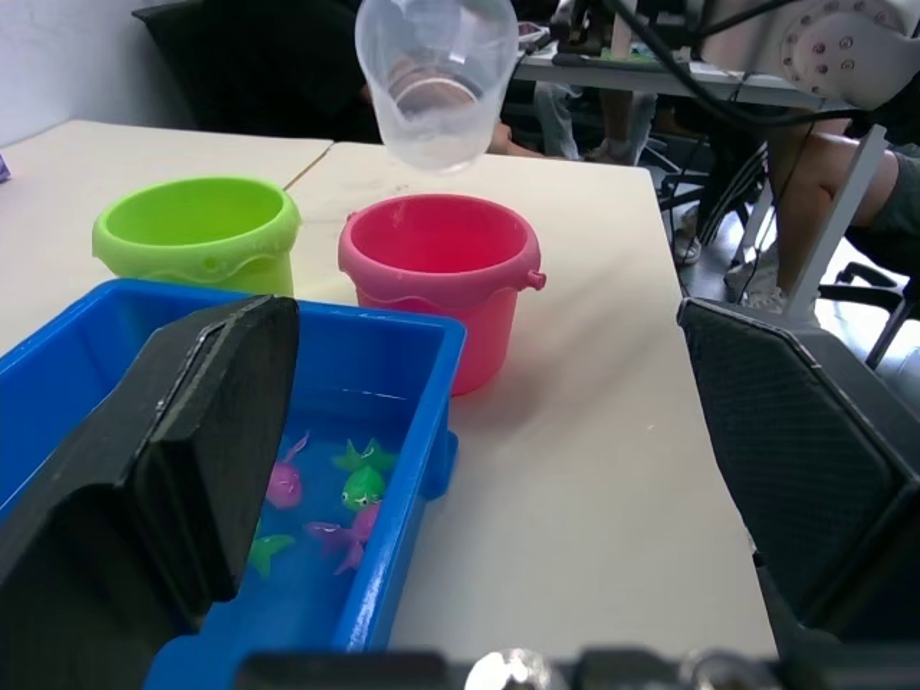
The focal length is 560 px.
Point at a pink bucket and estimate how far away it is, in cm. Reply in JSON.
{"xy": [446, 255], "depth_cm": 36.1}
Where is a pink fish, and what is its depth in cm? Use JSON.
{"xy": [352, 538], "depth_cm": 23.6}
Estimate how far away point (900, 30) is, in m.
0.279
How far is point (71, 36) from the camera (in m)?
0.763
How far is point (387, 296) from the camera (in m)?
0.281
